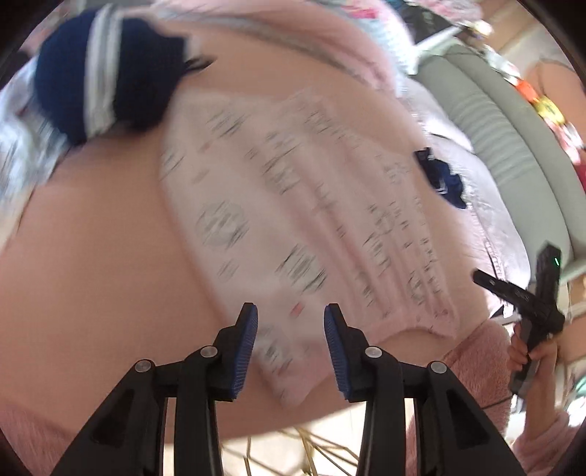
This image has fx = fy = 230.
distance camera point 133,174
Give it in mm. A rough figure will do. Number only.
165
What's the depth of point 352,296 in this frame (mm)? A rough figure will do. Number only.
216
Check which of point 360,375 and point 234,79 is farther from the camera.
point 234,79
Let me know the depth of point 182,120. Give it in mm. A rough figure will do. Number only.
209
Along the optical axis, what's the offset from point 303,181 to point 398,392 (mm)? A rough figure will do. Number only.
-192
